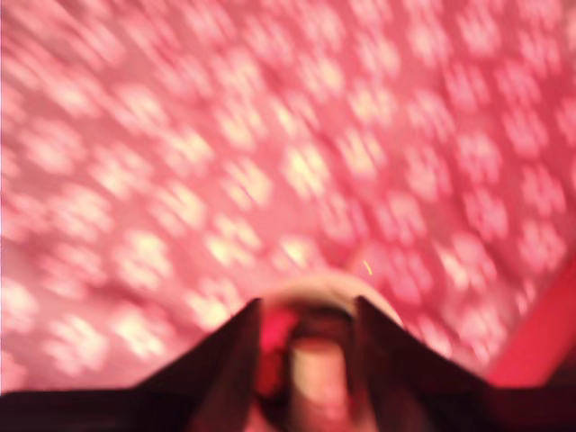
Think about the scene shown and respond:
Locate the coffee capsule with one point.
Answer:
(318, 379)

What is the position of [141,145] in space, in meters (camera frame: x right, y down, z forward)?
(-0.103, -0.051, 0.282)

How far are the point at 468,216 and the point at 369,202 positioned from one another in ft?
0.23

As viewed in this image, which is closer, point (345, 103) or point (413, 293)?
point (413, 293)

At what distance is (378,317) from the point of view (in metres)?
0.11

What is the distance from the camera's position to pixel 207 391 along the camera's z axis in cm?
7.7

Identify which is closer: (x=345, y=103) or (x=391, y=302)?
(x=391, y=302)

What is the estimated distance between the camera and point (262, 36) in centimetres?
31.0

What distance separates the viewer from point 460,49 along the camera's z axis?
1.046 ft

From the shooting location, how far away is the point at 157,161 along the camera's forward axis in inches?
10.99

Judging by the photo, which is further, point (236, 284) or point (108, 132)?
point (108, 132)

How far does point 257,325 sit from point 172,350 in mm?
154

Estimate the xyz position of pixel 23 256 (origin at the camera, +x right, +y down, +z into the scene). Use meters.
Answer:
(-0.167, 0.023, 0.255)

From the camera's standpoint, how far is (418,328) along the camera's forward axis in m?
0.26

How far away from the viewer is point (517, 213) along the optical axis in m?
0.28

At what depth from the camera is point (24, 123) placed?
0.28m

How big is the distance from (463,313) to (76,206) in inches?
10.24

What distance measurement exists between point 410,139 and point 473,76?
0.08m
